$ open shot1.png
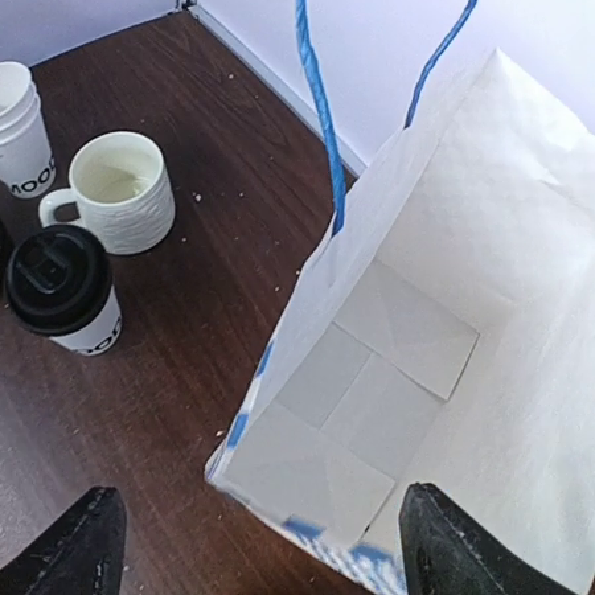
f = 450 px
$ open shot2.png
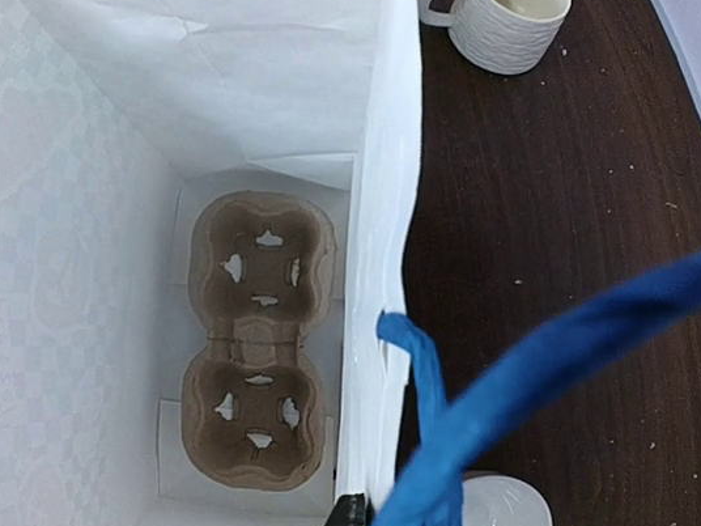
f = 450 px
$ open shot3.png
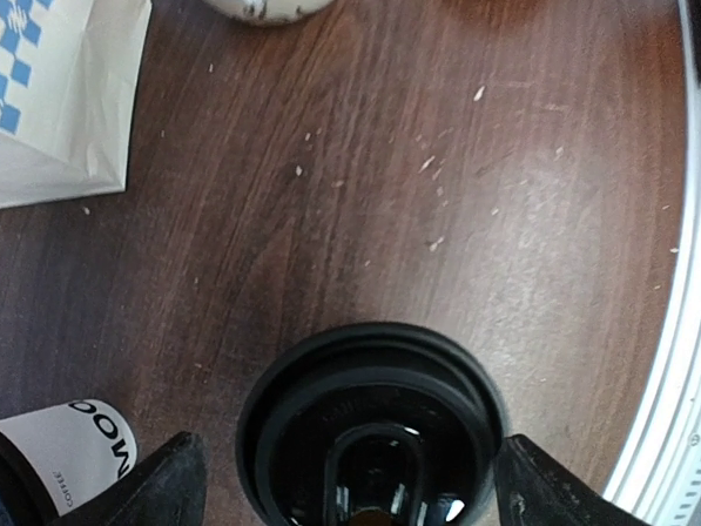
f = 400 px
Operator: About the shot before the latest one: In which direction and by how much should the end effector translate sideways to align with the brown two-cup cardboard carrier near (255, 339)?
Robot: Left: 9.1 centimetres.
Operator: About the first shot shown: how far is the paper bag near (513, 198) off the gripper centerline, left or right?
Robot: Right: 19.1 centimetres.
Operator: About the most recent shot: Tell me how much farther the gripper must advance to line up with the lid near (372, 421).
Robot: 1.0 centimetres.
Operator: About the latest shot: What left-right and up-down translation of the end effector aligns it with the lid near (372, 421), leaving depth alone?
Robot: Right: 0.6 centimetres, then up: 0.4 centimetres.
